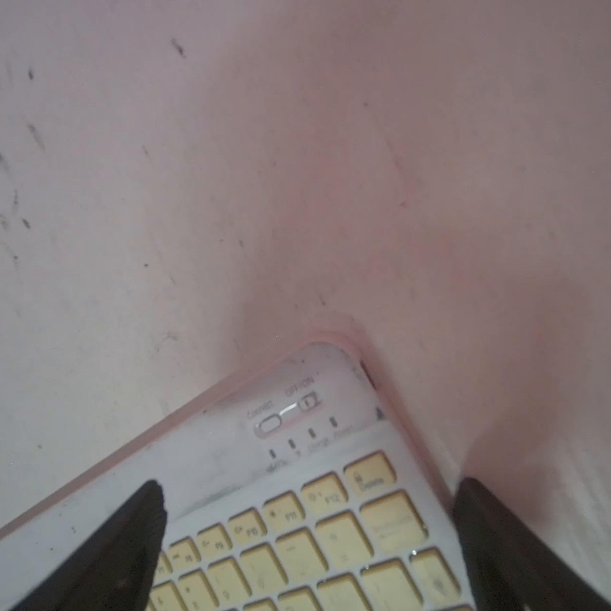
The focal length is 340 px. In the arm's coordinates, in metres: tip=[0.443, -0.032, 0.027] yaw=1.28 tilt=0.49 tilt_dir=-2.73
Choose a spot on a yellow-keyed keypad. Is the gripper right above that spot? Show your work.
Yellow-keyed keypad: at (387, 582)
Where the gripper would land: (316, 490)
Gap right in the image ≈ 0.021 m
Gap up in the image ≈ -0.022 m
Image right, in the arm's axes = (cos(yaw), sin(yaw)) = (cos(1.28), sin(1.28)) = (0.287, 0.958)
Image up, in the arm's axes = (-sin(yaw), cos(yaw)) = (-0.958, 0.287)
Move = gap right × image right + gap up × image up = 0.021 × (0.287, 0.958) + (-0.022) × (-0.958, 0.287) = (0.027, 0.014) m
New position = tip + move = (0.443, -0.032) + (0.027, 0.014) = (0.470, -0.018) m
Distance to move = √(0.027² + 0.014²) = 0.030 m
Lined up (within 0.02 m)? 0.030 ≥ 0.02, so no
